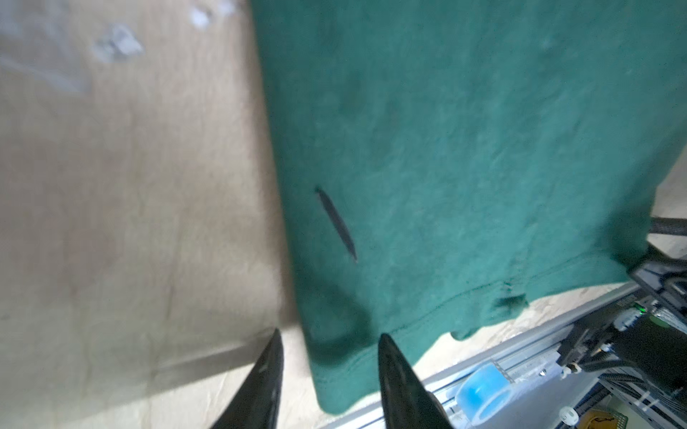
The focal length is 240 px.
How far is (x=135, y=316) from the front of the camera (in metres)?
0.069

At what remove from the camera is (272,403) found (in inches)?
3.05

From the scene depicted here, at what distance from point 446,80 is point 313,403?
14.7cm

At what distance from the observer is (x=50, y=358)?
0.215 feet

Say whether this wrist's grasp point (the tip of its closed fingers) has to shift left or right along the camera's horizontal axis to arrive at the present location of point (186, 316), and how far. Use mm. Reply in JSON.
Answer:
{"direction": "left", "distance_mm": 45}

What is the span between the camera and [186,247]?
0.066 m

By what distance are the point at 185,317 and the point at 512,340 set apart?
10.11 inches

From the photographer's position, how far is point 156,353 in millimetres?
77

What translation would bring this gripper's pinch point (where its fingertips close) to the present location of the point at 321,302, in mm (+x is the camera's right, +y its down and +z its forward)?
(-3, -17, -2)

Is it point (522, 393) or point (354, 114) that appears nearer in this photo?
point (354, 114)

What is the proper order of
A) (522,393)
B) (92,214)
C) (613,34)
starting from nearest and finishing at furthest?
(92,214) < (613,34) < (522,393)

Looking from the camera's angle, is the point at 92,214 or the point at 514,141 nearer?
the point at 92,214

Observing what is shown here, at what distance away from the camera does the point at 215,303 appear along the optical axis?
77 mm

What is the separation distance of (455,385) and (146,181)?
254 mm

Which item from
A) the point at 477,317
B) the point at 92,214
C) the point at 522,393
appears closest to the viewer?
the point at 92,214

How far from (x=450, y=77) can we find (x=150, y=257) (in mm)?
94

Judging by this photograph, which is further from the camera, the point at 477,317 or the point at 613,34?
the point at 477,317

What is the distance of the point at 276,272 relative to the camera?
3.17 inches

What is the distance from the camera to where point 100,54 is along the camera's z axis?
4.5 cm

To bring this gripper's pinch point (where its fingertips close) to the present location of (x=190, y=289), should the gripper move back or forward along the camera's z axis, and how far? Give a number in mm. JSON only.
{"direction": "back", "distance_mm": 22}

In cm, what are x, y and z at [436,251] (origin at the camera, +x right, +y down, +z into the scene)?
(4.3, 1.7, 9.9)

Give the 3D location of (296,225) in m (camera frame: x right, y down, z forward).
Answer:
(-0.011, 0.005, 0.074)

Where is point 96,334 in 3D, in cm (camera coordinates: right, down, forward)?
(-6.6, 3.3, 6.7)

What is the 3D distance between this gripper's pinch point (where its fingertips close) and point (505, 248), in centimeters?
9.5

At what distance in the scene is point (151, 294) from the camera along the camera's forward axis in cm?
6.8

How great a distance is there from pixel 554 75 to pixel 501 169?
3.2 centimetres
